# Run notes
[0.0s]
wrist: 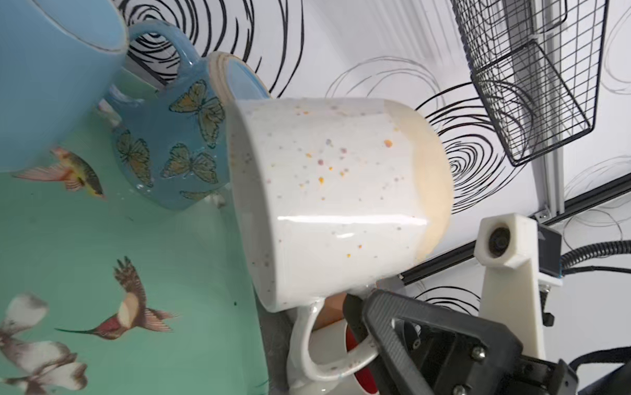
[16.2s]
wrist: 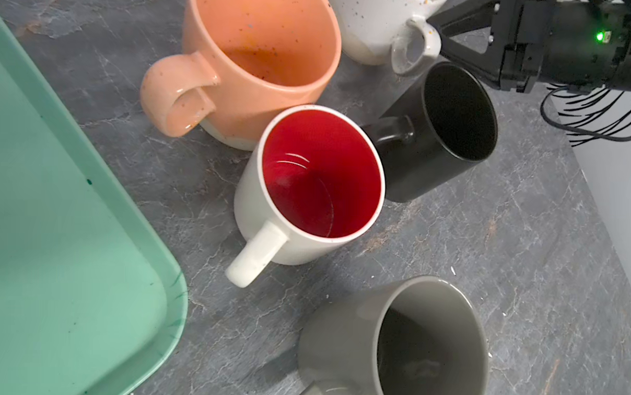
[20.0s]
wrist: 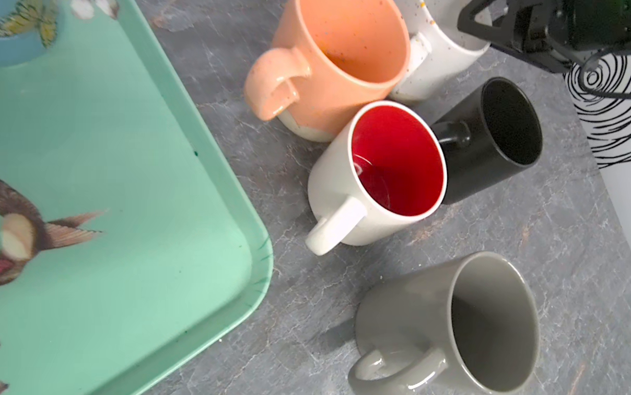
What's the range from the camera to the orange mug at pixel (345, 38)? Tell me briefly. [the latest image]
29.6 centimetres, roughly.
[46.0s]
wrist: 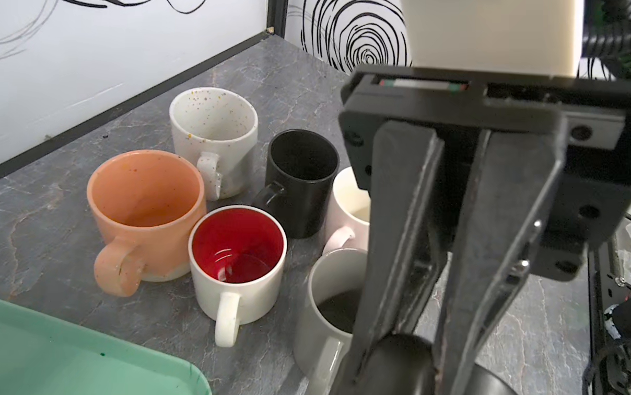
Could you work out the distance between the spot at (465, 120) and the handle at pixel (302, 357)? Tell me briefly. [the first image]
My estimate is 53.3 centimetres.
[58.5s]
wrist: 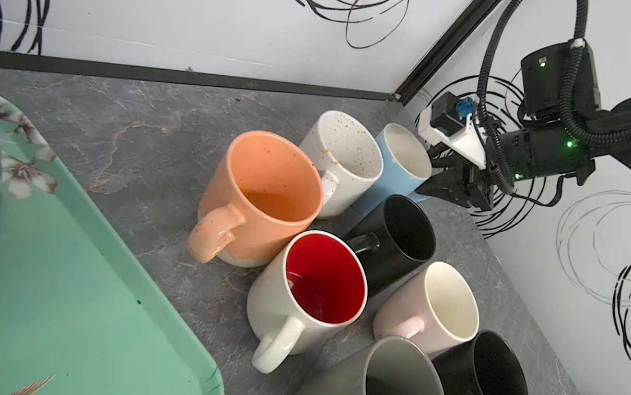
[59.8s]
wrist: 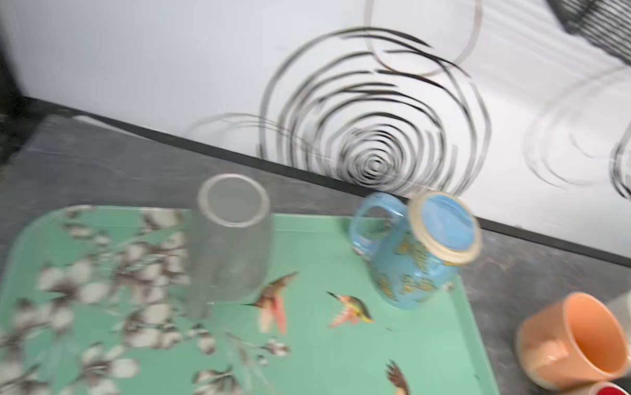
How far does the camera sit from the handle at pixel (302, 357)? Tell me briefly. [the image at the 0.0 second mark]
It's about 15.5 centimetres away.
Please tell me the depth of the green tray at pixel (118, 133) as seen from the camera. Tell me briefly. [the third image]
Around 25.7 centimetres.
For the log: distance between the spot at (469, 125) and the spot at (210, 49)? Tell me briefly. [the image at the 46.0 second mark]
They're about 66.6 centimetres apart.
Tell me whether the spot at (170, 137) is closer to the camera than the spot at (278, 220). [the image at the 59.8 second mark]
No
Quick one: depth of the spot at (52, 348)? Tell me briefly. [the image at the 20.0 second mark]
Looks like 20.7 centimetres.
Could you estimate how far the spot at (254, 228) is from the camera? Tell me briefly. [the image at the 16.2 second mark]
23.1 centimetres, roughly.
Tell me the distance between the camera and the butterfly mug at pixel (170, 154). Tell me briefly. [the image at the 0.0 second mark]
Close to 30.5 centimetres.
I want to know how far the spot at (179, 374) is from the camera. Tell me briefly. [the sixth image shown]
It's about 31.4 centimetres away.
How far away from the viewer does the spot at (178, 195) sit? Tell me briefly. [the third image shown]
About 25.7 centimetres from the camera.
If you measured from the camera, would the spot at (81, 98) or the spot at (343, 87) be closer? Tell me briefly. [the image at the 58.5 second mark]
The spot at (81, 98) is closer.
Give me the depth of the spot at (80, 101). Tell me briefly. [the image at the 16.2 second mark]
I'd say 26.0 centimetres.
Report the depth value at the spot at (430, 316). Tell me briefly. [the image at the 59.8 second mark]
About 40.0 centimetres.
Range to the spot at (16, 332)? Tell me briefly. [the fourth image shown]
The spot at (16, 332) sits about 33.1 centimetres away.
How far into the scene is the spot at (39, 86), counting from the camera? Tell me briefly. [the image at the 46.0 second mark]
The camera is 48.1 centimetres from the spot at (39, 86).
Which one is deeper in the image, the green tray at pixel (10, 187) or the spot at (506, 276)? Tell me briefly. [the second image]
That's the spot at (506, 276).
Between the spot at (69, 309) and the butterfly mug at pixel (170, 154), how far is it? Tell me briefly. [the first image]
Roughly 12.2 centimetres in a straight line.
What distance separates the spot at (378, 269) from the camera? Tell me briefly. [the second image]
30.4 centimetres or so.
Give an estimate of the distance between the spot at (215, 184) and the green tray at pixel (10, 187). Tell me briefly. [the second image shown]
I'd say 10.7 centimetres.
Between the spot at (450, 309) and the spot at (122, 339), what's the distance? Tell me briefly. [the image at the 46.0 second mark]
approx 32.2 centimetres
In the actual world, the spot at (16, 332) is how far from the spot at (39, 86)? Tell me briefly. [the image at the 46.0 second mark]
They're about 27.8 centimetres apart.
